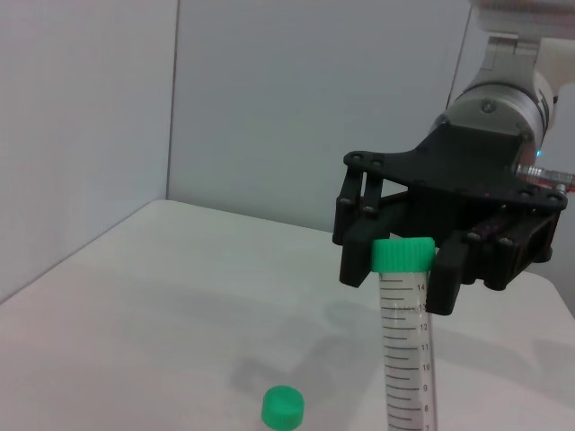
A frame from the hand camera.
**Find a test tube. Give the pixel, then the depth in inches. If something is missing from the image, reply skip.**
<405, 350>, 9.6 in

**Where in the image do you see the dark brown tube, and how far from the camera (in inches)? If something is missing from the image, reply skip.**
skip

